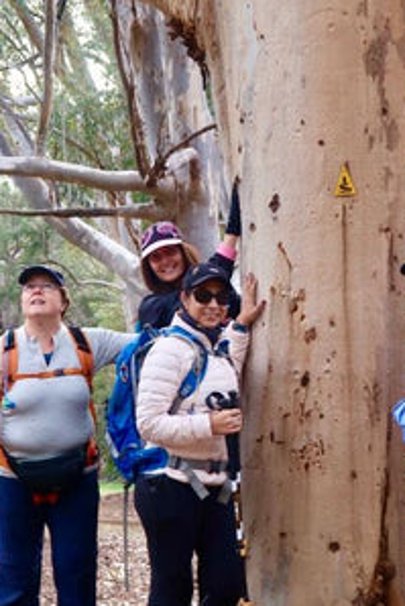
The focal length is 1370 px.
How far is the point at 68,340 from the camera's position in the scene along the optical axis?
5.16m

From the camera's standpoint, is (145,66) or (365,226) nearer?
(365,226)

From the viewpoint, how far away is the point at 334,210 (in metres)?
4.34

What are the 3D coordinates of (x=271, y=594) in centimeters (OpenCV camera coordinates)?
(22, 93, 448)

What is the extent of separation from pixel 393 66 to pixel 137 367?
1344 mm

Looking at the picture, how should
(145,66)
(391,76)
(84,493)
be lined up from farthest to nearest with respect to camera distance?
(145,66)
(84,493)
(391,76)

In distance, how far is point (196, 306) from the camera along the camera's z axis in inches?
172

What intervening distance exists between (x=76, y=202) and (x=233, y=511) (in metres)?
12.7

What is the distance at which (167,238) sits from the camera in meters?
5.17

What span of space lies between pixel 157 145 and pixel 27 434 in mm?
5675

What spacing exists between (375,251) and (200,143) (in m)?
5.44

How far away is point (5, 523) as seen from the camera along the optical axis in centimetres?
514

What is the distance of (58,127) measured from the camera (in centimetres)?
1480

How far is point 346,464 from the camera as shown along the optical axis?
4351 mm

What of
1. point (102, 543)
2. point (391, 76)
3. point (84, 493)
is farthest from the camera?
point (102, 543)

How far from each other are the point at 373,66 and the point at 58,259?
2507 cm

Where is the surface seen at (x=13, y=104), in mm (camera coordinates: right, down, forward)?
(-2059, -2162, 14991)

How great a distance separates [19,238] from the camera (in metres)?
27.6

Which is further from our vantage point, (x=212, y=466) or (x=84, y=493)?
(x=84, y=493)

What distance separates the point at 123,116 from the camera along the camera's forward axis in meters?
15.1

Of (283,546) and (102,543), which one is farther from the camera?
(102,543)

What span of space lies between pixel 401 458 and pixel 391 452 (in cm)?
4

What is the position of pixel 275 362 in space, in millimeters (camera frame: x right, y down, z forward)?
(237, 193, 4464)
